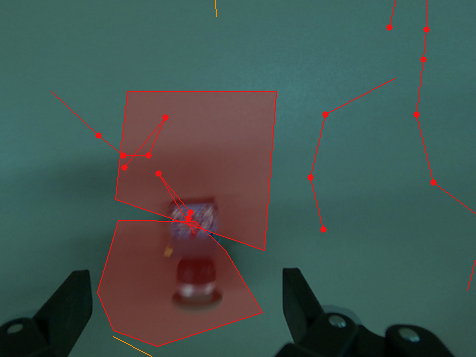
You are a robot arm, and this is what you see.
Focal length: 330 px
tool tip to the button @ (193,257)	7 cm.
